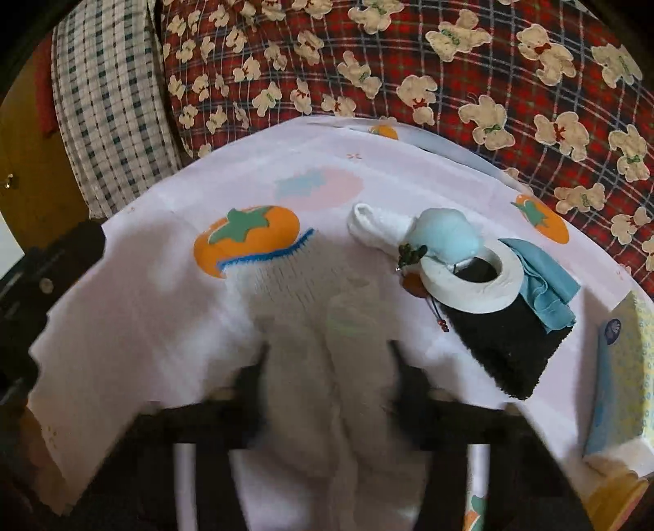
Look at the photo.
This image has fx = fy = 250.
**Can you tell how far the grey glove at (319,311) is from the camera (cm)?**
Around 14.2 centimeters.

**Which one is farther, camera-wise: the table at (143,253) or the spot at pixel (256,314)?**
The table at (143,253).

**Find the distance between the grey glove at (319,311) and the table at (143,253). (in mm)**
Around 167 millimeters.

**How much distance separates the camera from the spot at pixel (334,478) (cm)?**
Around 8.7 centimeters.

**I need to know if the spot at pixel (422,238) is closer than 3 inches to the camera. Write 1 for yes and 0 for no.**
0

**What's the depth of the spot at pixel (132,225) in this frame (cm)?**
Around 20.5 centimeters.

